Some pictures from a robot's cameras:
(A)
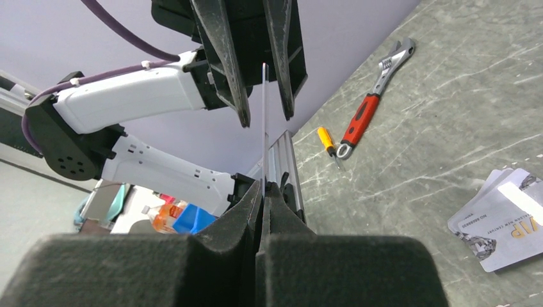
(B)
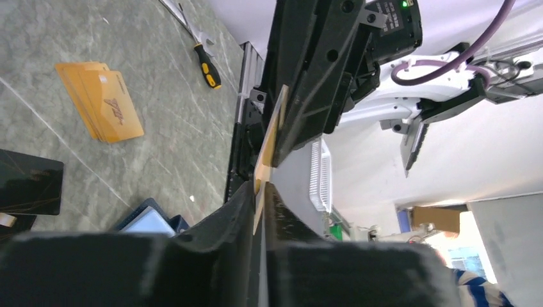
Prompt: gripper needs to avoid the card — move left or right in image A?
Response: left

